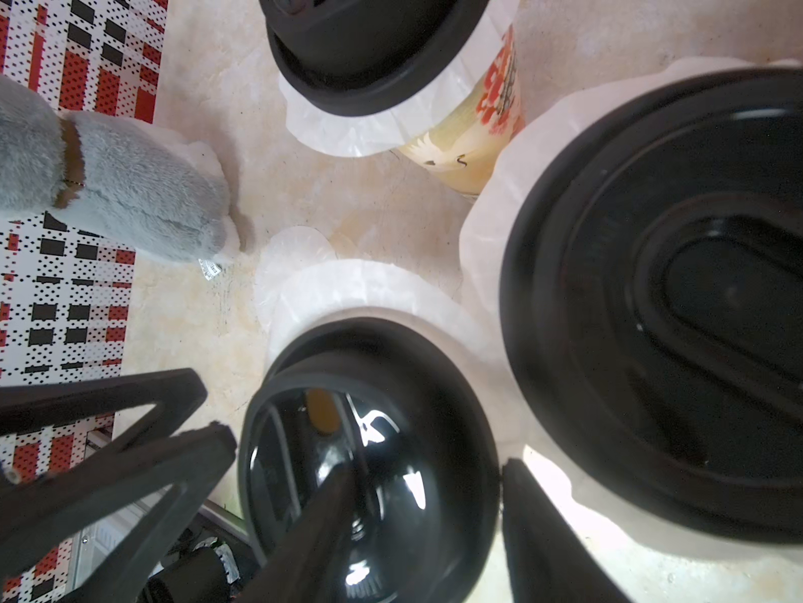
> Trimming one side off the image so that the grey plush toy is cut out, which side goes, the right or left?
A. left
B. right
A. left
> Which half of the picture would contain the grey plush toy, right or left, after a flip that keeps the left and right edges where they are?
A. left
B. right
A. left
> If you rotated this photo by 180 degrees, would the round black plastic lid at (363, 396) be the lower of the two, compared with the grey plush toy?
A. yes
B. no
B. no
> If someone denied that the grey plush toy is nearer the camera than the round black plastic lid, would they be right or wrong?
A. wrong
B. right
B. right
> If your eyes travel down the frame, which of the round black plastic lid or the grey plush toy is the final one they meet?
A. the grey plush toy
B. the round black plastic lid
B. the round black plastic lid
